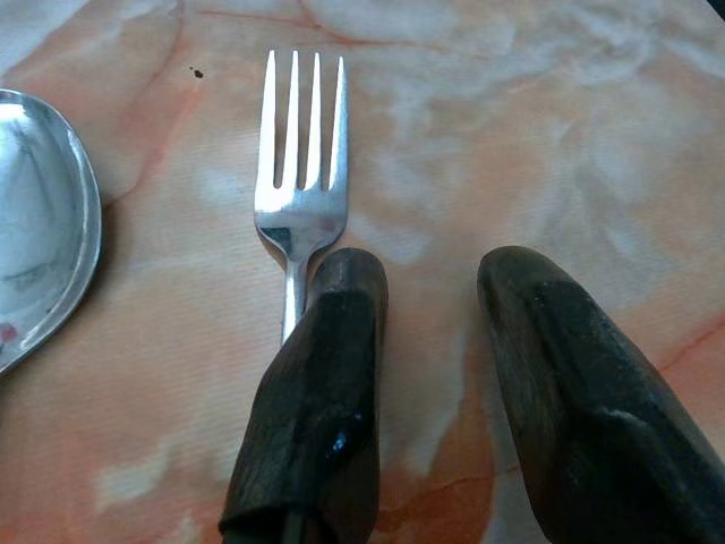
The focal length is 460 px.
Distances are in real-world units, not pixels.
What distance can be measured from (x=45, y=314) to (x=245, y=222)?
0.145 feet

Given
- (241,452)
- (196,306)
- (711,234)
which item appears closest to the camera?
(241,452)

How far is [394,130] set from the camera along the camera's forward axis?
0.420 feet

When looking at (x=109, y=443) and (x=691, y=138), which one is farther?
(x=691, y=138)

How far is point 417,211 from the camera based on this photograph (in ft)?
0.381

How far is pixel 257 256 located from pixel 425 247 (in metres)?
0.040

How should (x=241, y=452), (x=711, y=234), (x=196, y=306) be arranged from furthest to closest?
(x=711, y=234) → (x=196, y=306) → (x=241, y=452)

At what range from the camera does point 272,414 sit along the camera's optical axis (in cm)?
6.8

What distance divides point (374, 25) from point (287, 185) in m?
0.070

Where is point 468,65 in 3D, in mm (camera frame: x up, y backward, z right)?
(64, -145, 34)

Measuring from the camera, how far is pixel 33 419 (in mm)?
84

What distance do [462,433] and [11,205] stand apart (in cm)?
10.1

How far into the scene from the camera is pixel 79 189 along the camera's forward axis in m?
0.097

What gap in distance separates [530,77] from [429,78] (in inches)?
1.33

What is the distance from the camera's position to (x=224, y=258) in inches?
4.09

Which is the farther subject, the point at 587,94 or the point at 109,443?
the point at 587,94

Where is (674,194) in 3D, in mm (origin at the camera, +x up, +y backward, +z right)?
(21, -128, 89)

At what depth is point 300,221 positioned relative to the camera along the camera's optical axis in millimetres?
111

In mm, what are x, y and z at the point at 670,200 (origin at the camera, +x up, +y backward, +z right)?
(19, -127, 87)

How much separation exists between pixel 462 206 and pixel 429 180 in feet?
0.037

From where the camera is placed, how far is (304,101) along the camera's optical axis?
0.426 feet

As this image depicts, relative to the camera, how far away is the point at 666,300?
111 millimetres
